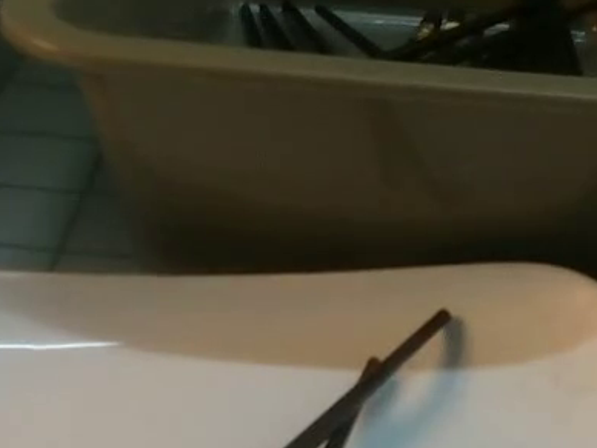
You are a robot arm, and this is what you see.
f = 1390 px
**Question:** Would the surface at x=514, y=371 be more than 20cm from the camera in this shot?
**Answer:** yes

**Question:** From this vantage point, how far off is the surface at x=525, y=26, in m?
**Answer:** 0.583m

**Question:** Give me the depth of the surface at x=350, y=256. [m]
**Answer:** 0.420m

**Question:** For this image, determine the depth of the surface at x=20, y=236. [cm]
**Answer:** 45.8cm

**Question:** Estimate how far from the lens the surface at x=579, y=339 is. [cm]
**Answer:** 38.6cm

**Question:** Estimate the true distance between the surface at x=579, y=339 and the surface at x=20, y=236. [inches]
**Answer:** 7.2in

